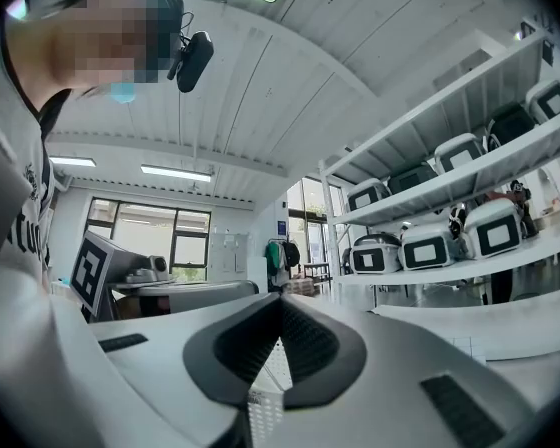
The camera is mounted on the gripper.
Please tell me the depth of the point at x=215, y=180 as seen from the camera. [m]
2.833
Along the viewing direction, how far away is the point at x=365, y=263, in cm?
88.3
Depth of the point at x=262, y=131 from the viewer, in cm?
179.5
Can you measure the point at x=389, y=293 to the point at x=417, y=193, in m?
2.736
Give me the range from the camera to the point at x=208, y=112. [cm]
140.5
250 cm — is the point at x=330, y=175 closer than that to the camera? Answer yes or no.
Yes.
